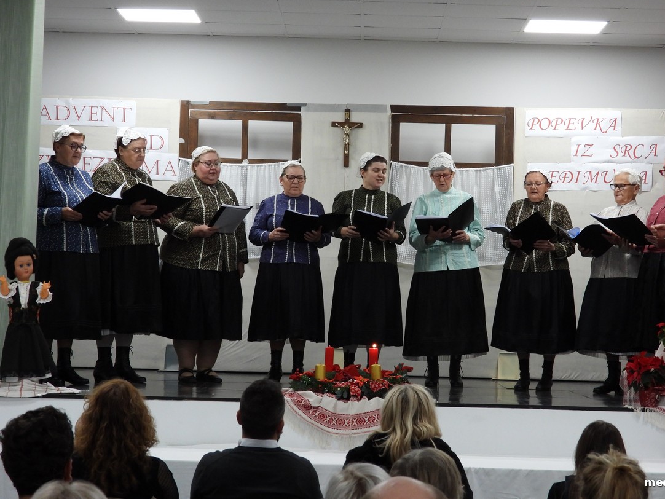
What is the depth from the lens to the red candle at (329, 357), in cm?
1135.0
